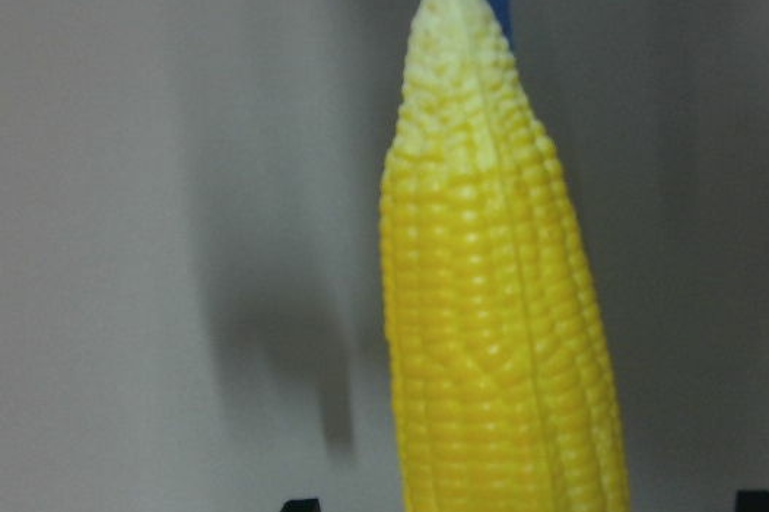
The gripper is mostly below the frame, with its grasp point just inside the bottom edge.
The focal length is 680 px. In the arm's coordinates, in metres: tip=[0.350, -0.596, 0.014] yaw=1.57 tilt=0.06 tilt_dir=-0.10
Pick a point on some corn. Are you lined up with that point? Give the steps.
Corn: pixel (504, 390)
Where the gripper would land: (523, 510)
Error right in the image ≈ -0.004 m
Error up in the image ≈ 0.039 m
Image right, in the arm's axes = (cos(yaw), sin(yaw)) = (cos(1.57), sin(1.57)) = (0.001, 1.000)
Image up, in the arm's axes = (-sin(yaw), cos(yaw)) = (-1.000, 0.001)
Move = error right × image right + error up × image up = -0.004 × (0.001, 1.000) + 0.039 × (-1.000, 0.001) = (-0.039, -0.004) m
Goal = tip + move = (0.350, -0.596) + (-0.039, -0.004) = (0.311, -0.600) m
Distance to move = √((-0.039)² + (-0.004)²) = 0.039 m
Lined up (within 0.02 m)? 0.039 ≥ 0.02, so no
